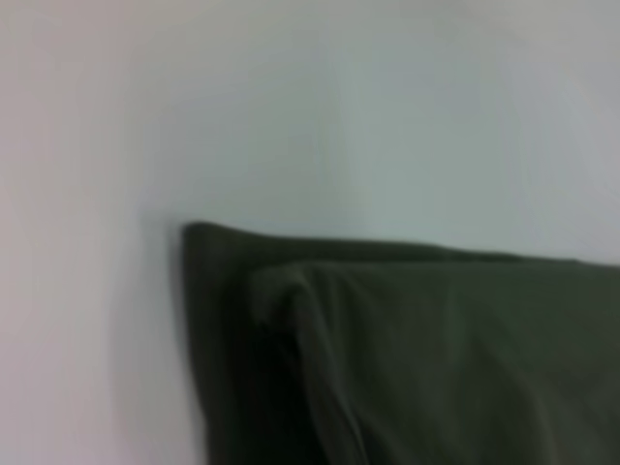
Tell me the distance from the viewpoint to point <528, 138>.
407 millimetres from the camera.
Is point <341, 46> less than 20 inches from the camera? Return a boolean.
true
